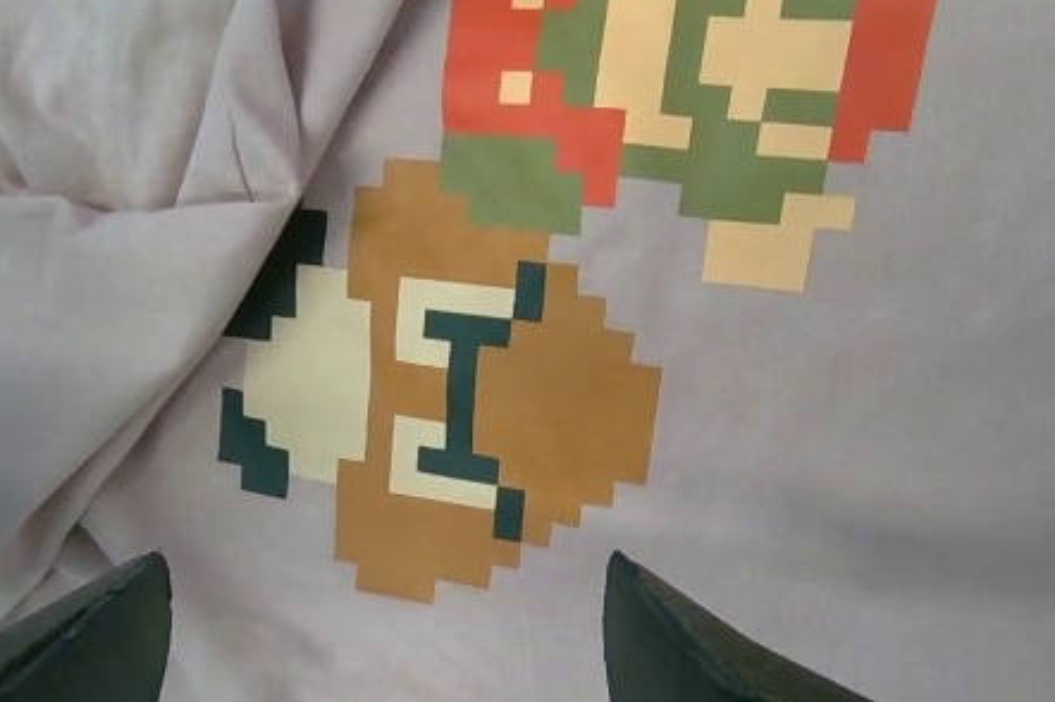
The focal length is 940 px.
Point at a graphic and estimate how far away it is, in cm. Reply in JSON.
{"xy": [717, 51], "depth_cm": 19.5}
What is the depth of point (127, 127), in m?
0.243
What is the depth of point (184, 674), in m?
0.275
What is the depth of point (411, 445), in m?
0.236
